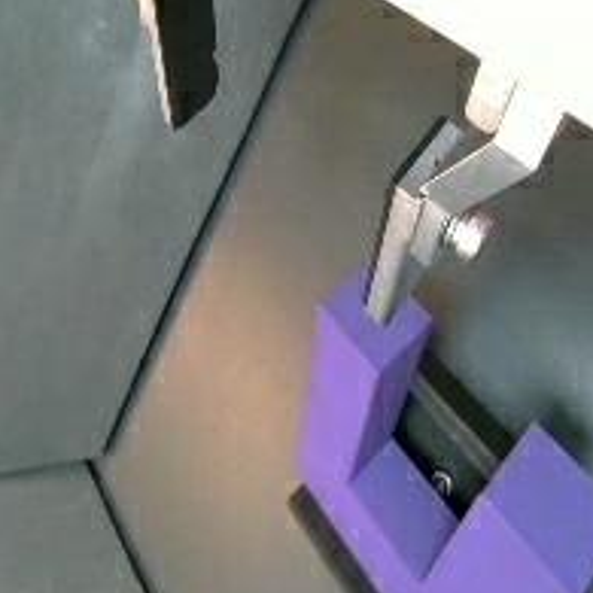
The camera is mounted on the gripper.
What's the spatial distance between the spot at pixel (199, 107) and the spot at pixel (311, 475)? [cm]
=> 14.2 cm
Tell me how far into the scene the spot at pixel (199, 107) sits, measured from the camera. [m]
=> 0.163 m
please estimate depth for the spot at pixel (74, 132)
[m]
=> 0.299 m
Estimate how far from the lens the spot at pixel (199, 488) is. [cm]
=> 32.1 cm
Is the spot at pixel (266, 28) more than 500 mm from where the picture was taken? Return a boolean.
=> false
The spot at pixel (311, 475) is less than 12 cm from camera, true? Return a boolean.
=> false
